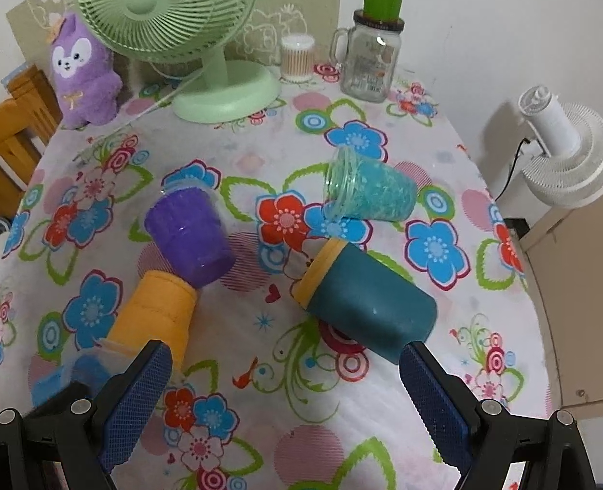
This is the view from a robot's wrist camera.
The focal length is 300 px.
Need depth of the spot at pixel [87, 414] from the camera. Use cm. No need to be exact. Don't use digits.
Six centimetres
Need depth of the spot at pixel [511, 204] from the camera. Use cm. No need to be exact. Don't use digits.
One hundred four centimetres
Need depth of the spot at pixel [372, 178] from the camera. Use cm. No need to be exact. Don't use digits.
Twenty-six centimetres
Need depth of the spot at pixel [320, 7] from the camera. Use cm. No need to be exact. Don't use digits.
Thirty-nine centimetres
